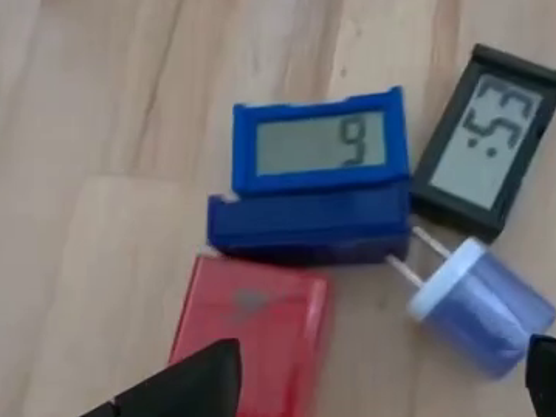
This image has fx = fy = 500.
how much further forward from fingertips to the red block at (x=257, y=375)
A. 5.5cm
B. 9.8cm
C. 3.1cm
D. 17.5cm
C. 3.1cm
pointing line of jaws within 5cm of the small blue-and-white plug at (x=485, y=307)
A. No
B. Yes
B. Yes
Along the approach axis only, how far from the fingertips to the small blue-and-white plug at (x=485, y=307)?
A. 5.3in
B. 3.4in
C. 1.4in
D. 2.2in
C. 1.4in
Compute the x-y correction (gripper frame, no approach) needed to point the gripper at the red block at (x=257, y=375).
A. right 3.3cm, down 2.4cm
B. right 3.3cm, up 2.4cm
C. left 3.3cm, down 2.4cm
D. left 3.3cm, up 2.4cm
C. left 3.3cm, down 2.4cm
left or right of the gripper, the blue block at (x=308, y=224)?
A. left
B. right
A. left
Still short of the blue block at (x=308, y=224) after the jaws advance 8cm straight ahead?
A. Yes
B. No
B. No
